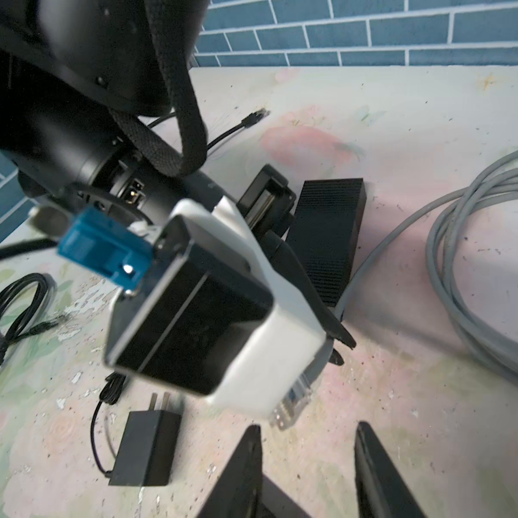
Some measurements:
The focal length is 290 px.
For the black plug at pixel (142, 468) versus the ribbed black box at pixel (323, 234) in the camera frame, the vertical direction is down.
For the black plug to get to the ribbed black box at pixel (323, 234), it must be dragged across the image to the right.
